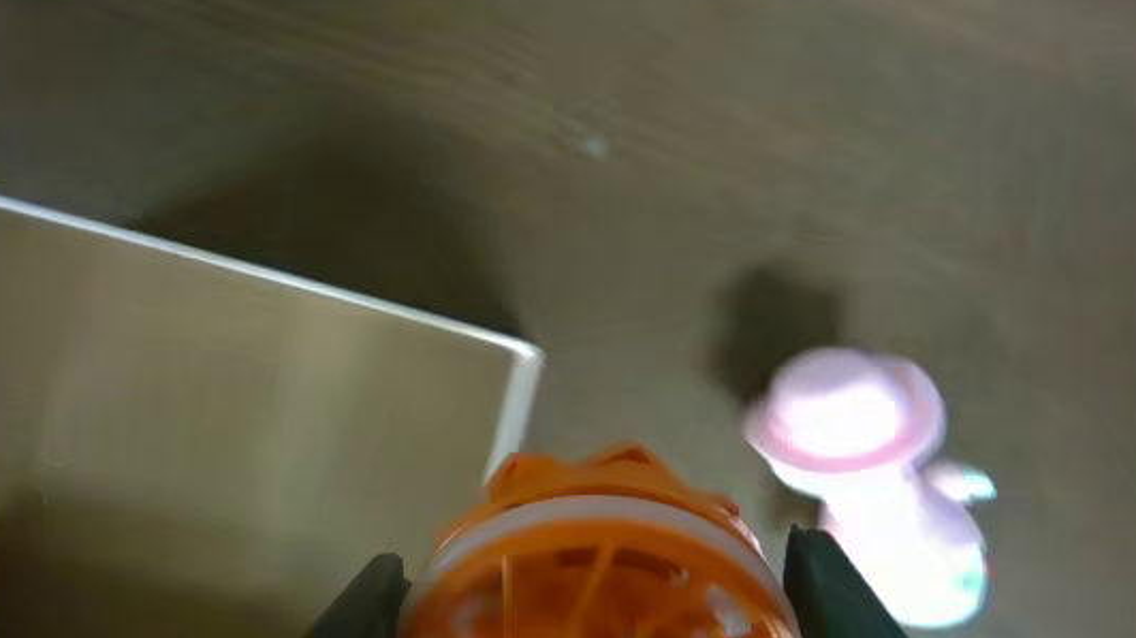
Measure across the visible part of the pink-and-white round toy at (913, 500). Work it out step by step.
True size ~ 10.1 cm
Edge pixels: (796, 358), (985, 587)
Apparent size = sqrt((985 - 796)**2 + (587 - 358)**2) = 297 px
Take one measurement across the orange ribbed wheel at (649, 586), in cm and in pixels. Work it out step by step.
True size ~ 4.2 cm
Edge pixels: (415, 586), (778, 586)
Apparent size = 778 - 415 = 363 px
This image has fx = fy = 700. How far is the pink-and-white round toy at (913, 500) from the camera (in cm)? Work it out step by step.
Distance from the camera = focal length * true size / apparent size = 700 * 10.1 / 297 = 23.8 cm
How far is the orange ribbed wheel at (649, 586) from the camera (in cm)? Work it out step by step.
Distance from the camera = focal length * true size / apparent size = 700 * 4.2 / 363 = 8.1 cm
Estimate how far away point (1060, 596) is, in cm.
28.6
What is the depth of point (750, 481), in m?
0.284
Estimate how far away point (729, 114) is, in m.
0.290
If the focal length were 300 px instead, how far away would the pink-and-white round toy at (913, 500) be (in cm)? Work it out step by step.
Distance from the camera = focal length * true size / apparent size = 300 * 10.1 / 297 = 10.2 cm
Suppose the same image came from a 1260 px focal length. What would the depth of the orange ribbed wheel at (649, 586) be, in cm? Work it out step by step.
Distance from the camera = focal length * true size / apparent size = 1260 * 4.2 / 363 = 14.6 cm
